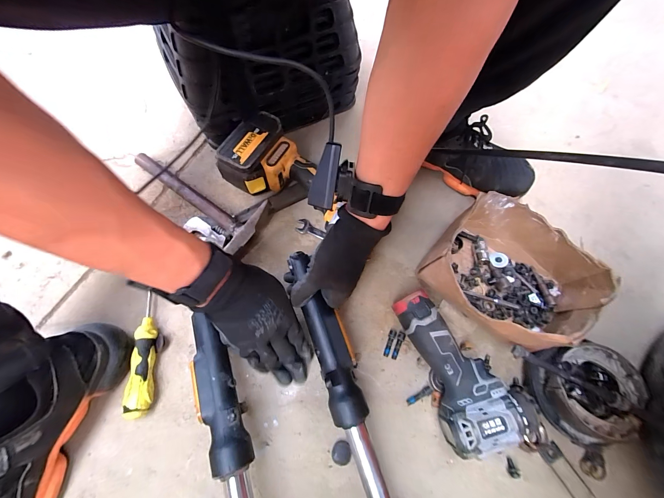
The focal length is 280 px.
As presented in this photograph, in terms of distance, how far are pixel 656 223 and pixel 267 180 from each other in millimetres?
720

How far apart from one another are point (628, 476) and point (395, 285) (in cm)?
35.9

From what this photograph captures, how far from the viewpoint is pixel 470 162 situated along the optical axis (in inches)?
17.70

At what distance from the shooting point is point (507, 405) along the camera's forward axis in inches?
13.08

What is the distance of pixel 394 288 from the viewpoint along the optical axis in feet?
1.446

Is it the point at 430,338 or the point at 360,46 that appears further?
the point at 360,46

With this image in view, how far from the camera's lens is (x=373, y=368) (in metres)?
0.394

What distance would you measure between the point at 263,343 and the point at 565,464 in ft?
1.341

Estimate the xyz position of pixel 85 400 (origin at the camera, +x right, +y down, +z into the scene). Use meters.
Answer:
(-0.293, 0.180, 0.336)

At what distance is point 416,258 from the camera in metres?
0.457

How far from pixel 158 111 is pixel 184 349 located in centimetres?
48.8

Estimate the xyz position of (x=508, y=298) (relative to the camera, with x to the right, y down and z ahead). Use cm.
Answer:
(26.8, 7.5, 42.8)

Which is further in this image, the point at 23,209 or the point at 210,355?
the point at 210,355

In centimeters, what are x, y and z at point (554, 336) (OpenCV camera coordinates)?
(25.6, 10.0, 32.5)

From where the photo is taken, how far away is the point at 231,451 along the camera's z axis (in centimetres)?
29.8

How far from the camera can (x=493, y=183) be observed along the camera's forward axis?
46.0cm

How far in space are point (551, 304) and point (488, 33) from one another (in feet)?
1.261

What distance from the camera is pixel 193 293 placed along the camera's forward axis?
26.3cm

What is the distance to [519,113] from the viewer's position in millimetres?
594

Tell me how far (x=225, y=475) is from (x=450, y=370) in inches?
10.97

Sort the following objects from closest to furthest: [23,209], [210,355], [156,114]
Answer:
[23,209] → [210,355] → [156,114]

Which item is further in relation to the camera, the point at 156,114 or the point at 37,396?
the point at 156,114

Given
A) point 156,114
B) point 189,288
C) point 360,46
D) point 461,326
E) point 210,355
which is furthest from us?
point 156,114
